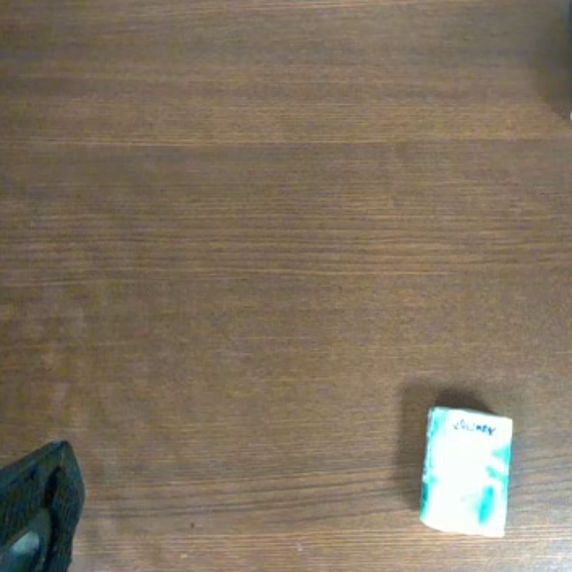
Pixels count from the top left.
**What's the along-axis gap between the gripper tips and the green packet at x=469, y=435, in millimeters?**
195mm

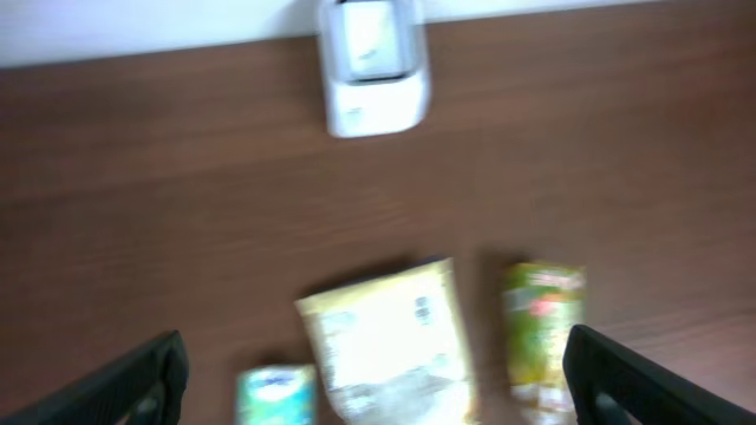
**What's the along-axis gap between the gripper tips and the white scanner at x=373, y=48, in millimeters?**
327mm

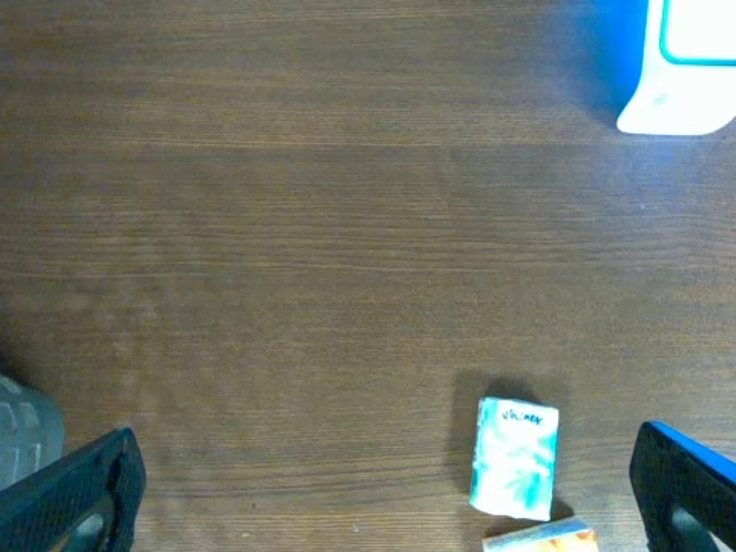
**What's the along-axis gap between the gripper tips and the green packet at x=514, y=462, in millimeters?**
179mm

